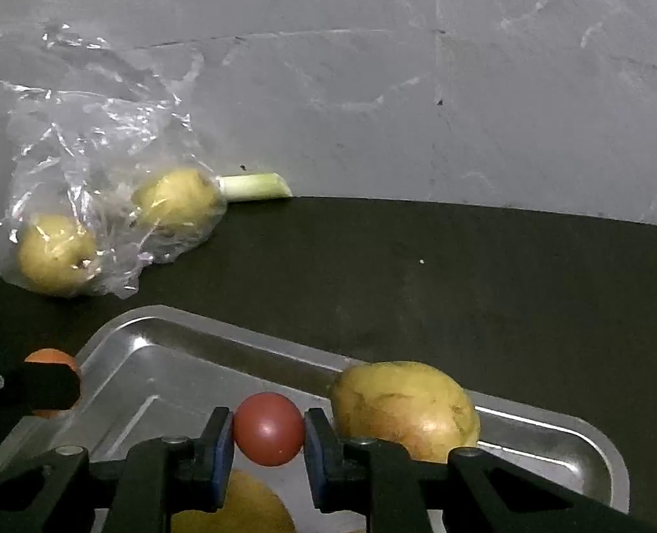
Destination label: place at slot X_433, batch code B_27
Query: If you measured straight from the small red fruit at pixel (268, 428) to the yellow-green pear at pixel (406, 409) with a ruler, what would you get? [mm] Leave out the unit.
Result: 70
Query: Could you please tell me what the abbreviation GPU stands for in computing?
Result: Graphics processing unit
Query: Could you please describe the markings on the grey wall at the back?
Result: The grey wall has faint, lighter streaks and vein-like lines across it.
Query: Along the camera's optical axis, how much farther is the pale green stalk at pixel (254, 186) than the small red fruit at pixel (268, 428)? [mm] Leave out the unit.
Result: 263
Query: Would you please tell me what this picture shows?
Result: A black two-fingered gripper holds a small round reddish item over a metal tray, with other produce around it and some in clear plastic on a dark surface.
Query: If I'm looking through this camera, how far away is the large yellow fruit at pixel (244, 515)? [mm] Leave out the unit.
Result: 148
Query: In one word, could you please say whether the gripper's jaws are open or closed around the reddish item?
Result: Closed
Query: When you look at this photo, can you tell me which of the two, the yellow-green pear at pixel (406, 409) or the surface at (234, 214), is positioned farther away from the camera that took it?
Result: surface at (234, 214)
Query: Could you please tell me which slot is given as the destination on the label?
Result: X_433
